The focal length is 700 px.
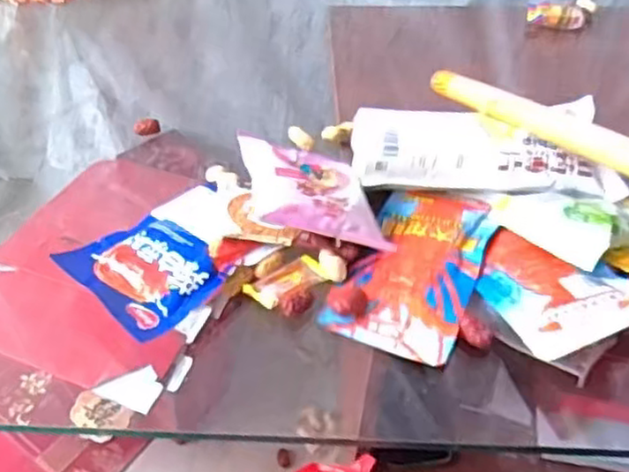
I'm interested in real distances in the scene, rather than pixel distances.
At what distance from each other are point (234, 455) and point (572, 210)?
594mm

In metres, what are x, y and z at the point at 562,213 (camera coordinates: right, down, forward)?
(0.191, -0.018, 0.575)

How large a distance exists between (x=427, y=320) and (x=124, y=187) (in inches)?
28.95

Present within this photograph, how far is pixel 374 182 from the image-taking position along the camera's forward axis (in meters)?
0.61

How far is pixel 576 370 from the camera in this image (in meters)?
0.51

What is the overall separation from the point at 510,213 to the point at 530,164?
0.06 metres

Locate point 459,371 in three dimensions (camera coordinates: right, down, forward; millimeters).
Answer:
(176, 166, 912)

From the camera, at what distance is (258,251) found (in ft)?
1.88

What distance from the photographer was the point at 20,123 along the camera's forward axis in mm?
1276

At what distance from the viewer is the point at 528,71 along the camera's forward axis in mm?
1185

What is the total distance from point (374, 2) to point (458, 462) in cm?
67.5

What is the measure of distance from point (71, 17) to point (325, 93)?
0.44 meters

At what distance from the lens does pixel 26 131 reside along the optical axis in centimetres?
127.7

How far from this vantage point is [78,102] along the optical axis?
1.13 m

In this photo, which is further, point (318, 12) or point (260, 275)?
point (318, 12)

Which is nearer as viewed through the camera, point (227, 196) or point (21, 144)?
point (227, 196)

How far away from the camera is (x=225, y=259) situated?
55.7 cm

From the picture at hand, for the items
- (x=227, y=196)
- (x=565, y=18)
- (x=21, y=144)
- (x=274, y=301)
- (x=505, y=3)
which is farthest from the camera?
(x=21, y=144)

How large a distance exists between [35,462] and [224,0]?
734mm

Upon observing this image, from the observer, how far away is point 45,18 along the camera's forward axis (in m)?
1.02

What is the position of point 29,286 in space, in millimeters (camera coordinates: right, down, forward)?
(-411, 73, 978)

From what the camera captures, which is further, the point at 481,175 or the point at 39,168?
the point at 39,168

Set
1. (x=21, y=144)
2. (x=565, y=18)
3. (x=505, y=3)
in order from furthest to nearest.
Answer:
(x=21, y=144) → (x=505, y=3) → (x=565, y=18)
